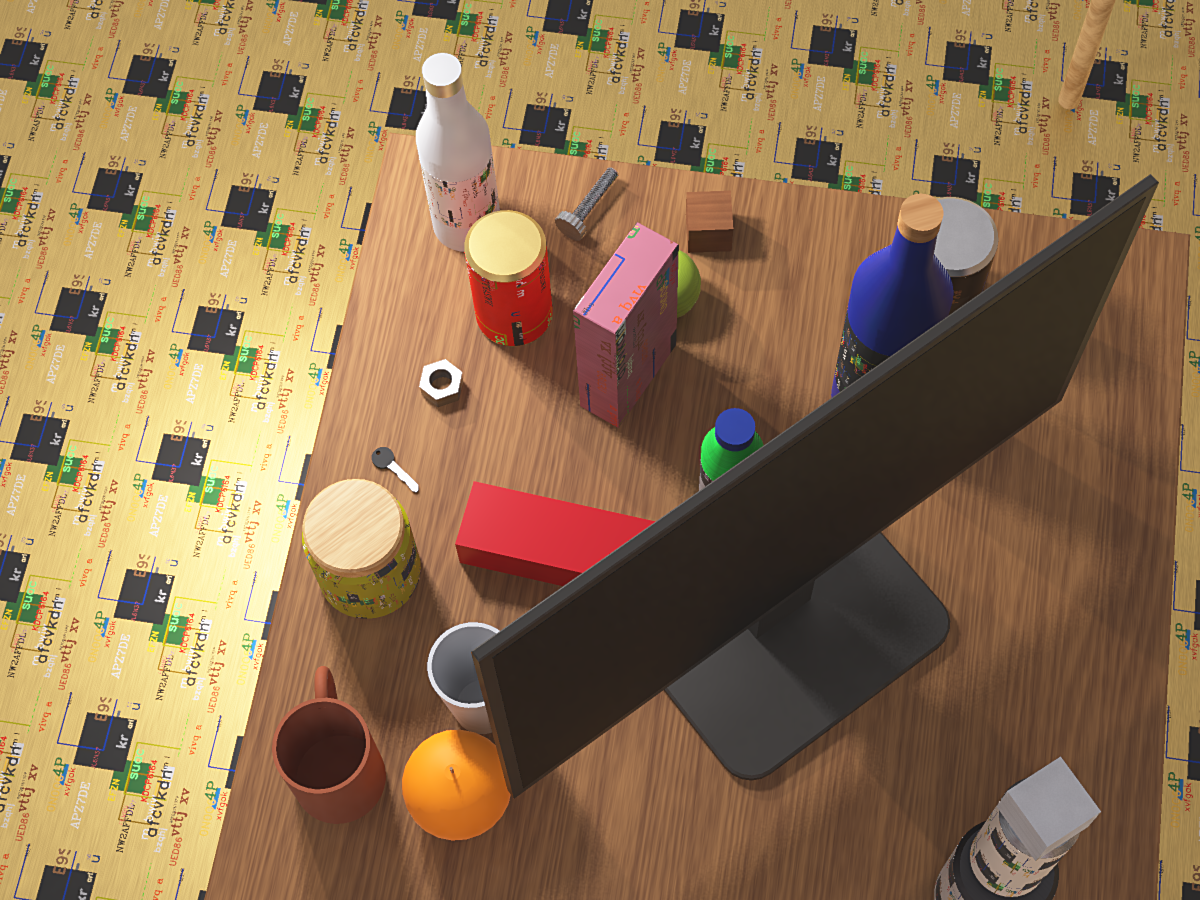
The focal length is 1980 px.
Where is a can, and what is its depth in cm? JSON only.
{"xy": [509, 277], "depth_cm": 157.8}
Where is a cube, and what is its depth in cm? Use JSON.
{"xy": [1048, 808], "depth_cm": 123.1}
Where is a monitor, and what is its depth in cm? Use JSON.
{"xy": [796, 536], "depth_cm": 136.2}
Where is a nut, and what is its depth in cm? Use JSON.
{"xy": [439, 372], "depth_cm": 166.9}
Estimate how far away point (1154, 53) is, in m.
2.645
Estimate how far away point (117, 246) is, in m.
2.561
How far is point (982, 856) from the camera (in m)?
1.346
